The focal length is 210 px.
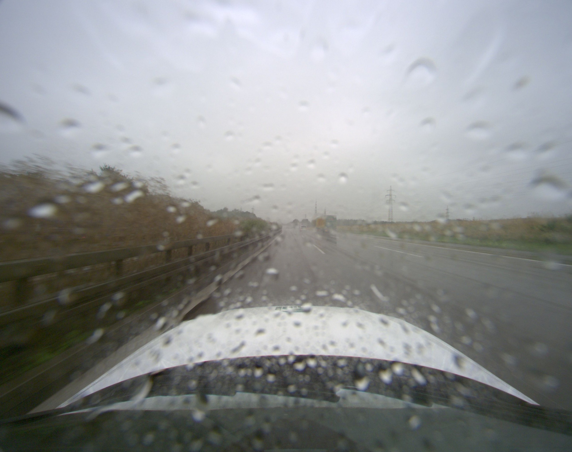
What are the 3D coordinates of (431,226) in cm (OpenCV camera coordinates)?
(1909, 24, 2892)

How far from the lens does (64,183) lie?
3.34m

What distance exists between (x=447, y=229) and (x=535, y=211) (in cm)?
714

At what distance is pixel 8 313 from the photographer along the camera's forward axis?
2348 mm

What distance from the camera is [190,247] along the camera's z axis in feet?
21.8

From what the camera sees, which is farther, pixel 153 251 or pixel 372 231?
pixel 372 231

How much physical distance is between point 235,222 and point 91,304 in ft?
32.3

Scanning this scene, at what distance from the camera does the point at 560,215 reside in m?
16.7

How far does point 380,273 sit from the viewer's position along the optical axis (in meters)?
6.64

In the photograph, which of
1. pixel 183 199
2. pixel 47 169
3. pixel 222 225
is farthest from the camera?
pixel 222 225

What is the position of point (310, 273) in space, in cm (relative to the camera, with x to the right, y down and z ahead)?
(65, 153, 681)

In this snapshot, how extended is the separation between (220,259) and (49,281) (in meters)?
4.89

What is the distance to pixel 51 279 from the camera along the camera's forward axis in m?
3.22

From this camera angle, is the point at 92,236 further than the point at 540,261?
No

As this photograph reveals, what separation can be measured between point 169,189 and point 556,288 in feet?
30.4

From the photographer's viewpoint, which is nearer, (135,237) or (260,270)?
(135,237)

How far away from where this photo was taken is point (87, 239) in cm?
368

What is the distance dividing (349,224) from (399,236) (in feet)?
54.9

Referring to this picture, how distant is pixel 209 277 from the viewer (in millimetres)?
6152

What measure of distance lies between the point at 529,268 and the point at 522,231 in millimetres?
14201

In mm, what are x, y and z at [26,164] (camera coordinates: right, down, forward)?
(-4244, -958, 3451)

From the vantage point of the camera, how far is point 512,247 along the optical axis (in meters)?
13.8

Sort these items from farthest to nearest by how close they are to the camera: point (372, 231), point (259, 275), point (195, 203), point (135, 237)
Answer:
1. point (372, 231)
2. point (195, 203)
3. point (259, 275)
4. point (135, 237)
